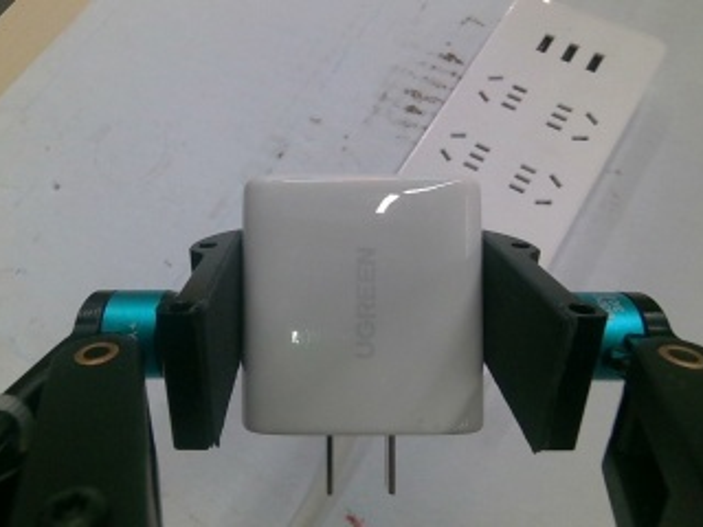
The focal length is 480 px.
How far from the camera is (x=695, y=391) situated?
0.067m

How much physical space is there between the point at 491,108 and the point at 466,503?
198 mm

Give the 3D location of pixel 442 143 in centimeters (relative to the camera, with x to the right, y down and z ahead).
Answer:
(4.7, -6.3, 25.4)

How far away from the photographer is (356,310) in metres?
0.092

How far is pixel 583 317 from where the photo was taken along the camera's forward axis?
0.073 metres

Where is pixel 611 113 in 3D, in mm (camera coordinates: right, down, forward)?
(133, -77, 254)

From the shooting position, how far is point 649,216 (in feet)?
0.869

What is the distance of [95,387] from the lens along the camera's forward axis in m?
0.061

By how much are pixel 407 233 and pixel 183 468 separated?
202 millimetres

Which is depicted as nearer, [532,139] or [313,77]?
[532,139]

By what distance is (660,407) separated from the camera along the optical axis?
0.065m

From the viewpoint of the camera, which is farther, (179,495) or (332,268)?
(179,495)

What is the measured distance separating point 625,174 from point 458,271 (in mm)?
227

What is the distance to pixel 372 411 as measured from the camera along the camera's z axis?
3.67 inches

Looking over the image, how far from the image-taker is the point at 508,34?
0.276 m

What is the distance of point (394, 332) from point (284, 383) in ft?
0.077

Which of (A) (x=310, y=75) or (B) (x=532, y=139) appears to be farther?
(A) (x=310, y=75)

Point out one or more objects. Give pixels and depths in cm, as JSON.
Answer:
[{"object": "white charger cube", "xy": [361, 315], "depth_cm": 9.2}, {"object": "flat white power strip", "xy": [534, 108], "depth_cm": 25.8}]
